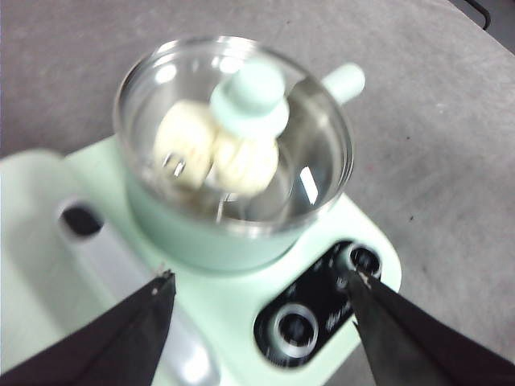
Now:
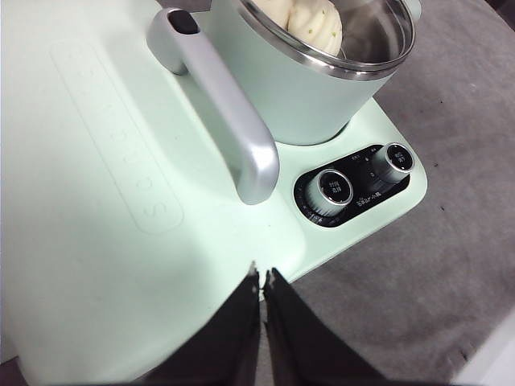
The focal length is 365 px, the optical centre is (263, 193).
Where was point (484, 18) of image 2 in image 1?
[443, 17]
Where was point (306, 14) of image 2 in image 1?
[230, 149]
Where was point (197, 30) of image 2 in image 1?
[100, 225]
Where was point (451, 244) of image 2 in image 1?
[438, 311]
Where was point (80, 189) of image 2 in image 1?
out of view
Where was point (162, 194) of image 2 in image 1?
out of view
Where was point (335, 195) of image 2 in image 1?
[298, 337]
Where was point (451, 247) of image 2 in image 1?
[439, 315]
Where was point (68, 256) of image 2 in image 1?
out of view
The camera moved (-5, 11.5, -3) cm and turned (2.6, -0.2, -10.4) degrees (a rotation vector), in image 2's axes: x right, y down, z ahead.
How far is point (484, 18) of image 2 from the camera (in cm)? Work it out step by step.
Same point in image 1: (443, 17)
Lens distortion: small
With the camera's turn undone = (443, 17) rotated by (-2.6, 0.2, 10.4) degrees = (468, 71)
Disparity in y = 71 - 18 = 53 px
Pixels from centre = 71 - 193 = -122 px
Depth = (focal length × move down - pixels from centre × move ahead) / disparity = (365 × 11.5 - (-122) × (-3)) / 53 = (4197.5 - 366) / 53 = 3831.5 / 53 = 72.3 cm
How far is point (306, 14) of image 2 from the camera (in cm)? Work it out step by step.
Same point in image 1: (230, 149)
Lens distortion: small
With the camera's turn undone = (230, 149) rotated by (-2.6, 0.2, 10.4) degrees = (238, 161)
Disparity in y = 161 - 14 = 147 px
Pixels from centre = 161 - 193 = -32 px
Depth = (focal length × move down - pixels from centre × move ahead) / disparity = (365 × 11.5 - (-32) × (-3)) / 147 = (4197.5 - 96) / 147 = 4101.5 / 147 = 27.9 cm
